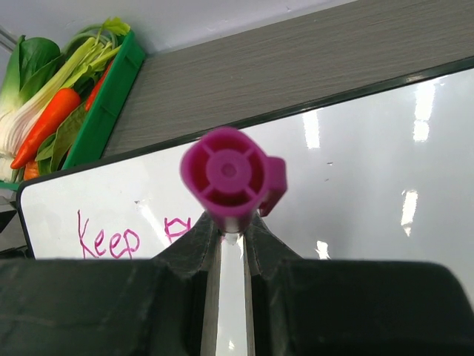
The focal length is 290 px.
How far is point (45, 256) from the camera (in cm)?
28.2
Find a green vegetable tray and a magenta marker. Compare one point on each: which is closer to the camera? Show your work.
Green vegetable tray: at (87, 147), depth ≈ 51.5 cm
Magenta marker: at (227, 172), depth ≈ 5.7 cm
Compare the depths: 5.7 < 51.5
Answer: magenta marker
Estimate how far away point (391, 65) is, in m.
0.366
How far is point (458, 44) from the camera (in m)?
0.340
